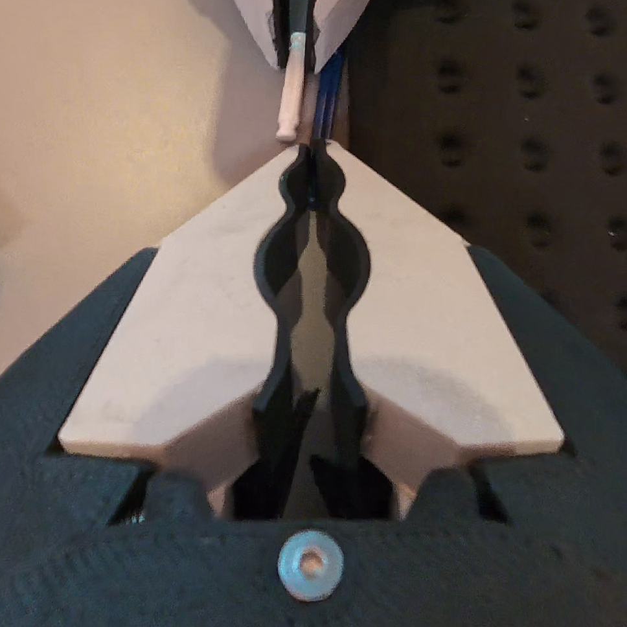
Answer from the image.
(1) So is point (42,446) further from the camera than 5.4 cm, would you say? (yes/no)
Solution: yes
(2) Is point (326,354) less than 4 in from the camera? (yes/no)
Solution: no
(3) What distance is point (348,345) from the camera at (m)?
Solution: Roughly 0.079 m.
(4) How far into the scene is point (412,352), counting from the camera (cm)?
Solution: Roughly 7.8 cm.
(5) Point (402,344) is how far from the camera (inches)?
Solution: Looks like 3.1 in.
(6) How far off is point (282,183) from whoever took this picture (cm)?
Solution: 11.0 cm from the camera.
